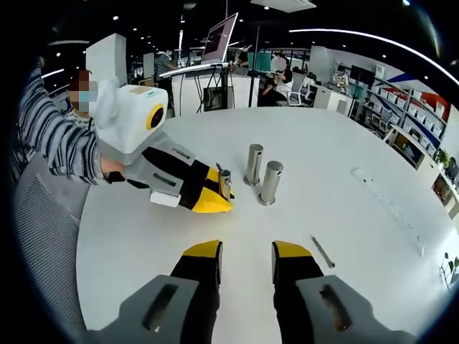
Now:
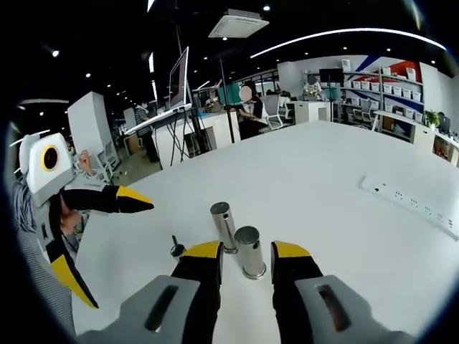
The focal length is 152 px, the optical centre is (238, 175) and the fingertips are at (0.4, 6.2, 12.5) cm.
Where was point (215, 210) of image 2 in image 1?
[253, 146]
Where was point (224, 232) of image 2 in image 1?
[252, 165]
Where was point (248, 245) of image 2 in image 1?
[274, 171]
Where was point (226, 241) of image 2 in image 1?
[251, 174]
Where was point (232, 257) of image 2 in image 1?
[251, 189]
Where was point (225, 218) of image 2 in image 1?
[258, 155]
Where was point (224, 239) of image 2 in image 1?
[250, 172]
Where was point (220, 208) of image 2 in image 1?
[256, 147]
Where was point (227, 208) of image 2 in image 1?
[261, 149]
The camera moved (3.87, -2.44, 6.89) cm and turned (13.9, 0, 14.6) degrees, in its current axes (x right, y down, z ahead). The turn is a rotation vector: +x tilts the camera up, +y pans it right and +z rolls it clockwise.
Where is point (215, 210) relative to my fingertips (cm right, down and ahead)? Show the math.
In image 1: (253, 146)
Lens distortion: small
Corrected for the turn = (253, 146) rotated by (-13.9, 0, -14.6) degrees = (250, 180)
Parallax in x = 250 - 215 = 35 px
Pixels from centre = 250 - 238 = 12 px
Depth = (focal length · move right - pixels from centre · move ahead) / parallax = (152 · 3.87 - 12 · 6.89) / 35 = (588.24 - 82.68) / 35 = 505.56 / 35 = 14.4 cm
Right of the camera = (x - centre x) · depth / focal length = (215 - 238) · 14.4 / 152 = -2.2 cm
Down from the camera = (y - centre y) · depth / focal length = (210 - 175) · 14.4 / 152 = 3.3 cm
From the fingertips = (right, down, depth) - fingertips = (-2.2, 3.3, 14.4) - (0.4, 6.2, 12.5) = (-2.6, -2.9, 1.9) cm
Between the fingers? no
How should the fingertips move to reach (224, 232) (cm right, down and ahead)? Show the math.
In image 1: (252, 165)
Lens distortion: small
Corrected for the turn = (252, 165) rotated by (-13.9, 0, -14.6) degrees = (254, 198)
Parallax in y = 198 - 232 = -34 px
Pixels from centre = 198 - 175 = 23 px
Depth = (focal length · move down - pixels from centre · move ahead) / parallax = (152 · (-2.44) - 23 · 6.89) / (-34) = (-370.88 - 158.47) / (-34) = -529.35 / (-34) = 15.6 cm
Right of the camera ≈ -1.6 cm
Down from the camera ≈ 6.2 cm
From the fingertips = (right, down, depth) - fingertips = (-1.6, 6.2, 15.6) - (0.4, 6.2, 12.5) = (-2.0, 0.0, 3.1) cm
Between the fingers? no
